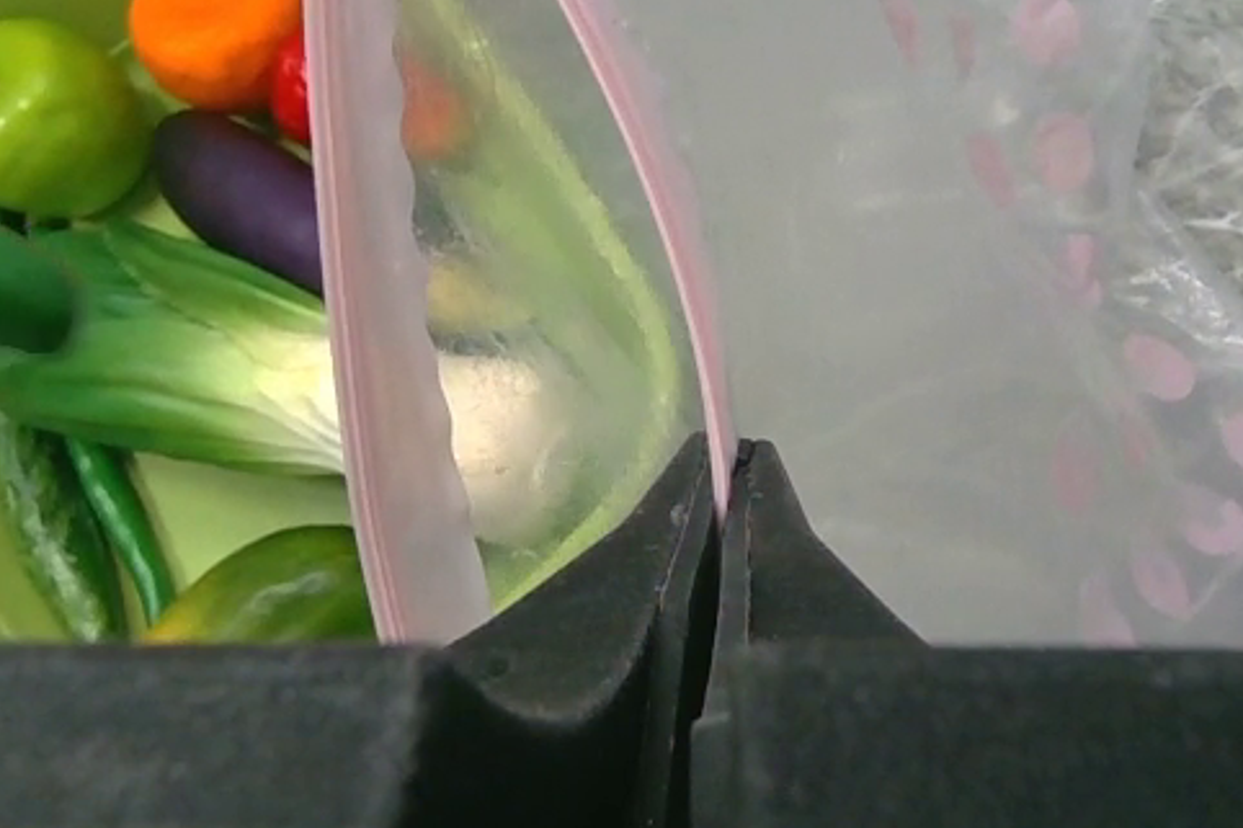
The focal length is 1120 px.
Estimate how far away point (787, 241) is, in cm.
44.3
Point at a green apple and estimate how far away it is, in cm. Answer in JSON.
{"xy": [34, 114], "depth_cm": 43.9}
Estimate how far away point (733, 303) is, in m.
0.43
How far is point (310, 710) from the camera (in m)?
0.03
